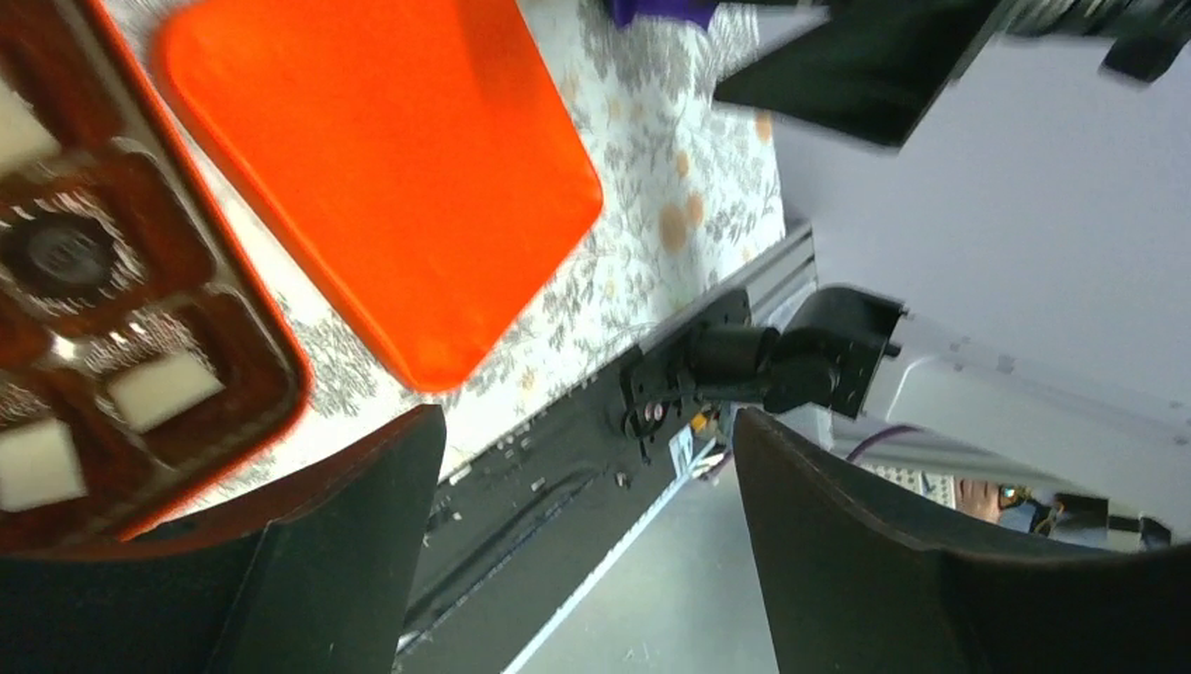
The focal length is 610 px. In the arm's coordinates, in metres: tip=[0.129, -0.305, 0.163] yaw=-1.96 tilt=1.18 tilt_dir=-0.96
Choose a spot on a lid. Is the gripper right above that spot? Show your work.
Lid: at (370, 108)
Spot straight below the gripper: (298, 393)
Gap right in the picture ≈ 0.028 m
Gap up in the picture ≈ 0.123 m
Picture right, in the arm's axes = (cos(yaw), sin(yaw)) = (cos(-1.96), sin(-1.96)) = (-0.379, -0.925)
Picture up, in the arm's axes = (-sin(yaw), cos(yaw)) = (0.925, -0.379)
Move = gap right × picture right + gap up × picture up = 0.028 × (-0.379, -0.925) + 0.123 × (0.925, -0.379) = (0.103, -0.073) m
New position = tip + move = (0.129, -0.305) + (0.103, -0.073) = (0.232, -0.378) m
Length of the move = √(0.103² + (-0.073)²) = 0.126 m
Lined up (within 0.02 m)? 0.126 ≥ 0.02, so no
